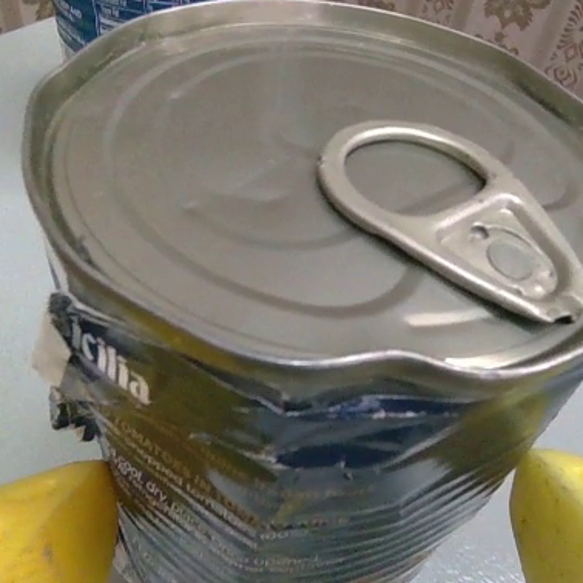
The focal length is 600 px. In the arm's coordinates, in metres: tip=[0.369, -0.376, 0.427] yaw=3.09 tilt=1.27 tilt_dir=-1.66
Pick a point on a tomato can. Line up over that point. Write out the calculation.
Tomato can: at (329, 250)
Going straight down, the gripper lands at: (314, 486)
Offset right in the picture ≈ -0.003 m
Offset up in the picture ≈ 0.002 m
Picture right, in the arm's axes = (cos(yaw), sin(yaw)) = (cos(3.09), sin(3.09)) = (-0.999, 0.052)
Picture up, in the arm's axes = (-sin(yaw), cos(yaw)) = (-0.052, -0.999)
Move = offset right × picture right + offset up × picture up = -0.003 × (-0.999, 0.052) + 0.002 × (-0.052, -0.999) = (0.003, -0.002) m
Goal = tip + move = (0.369, -0.376) + (0.003, -0.002) = (0.372, -0.378) m
Length of the move = √(0.003² + (-0.002)²) = 0.004 m
Lined up already (within 0.02 m)? 0.004 < 0.02, so yes
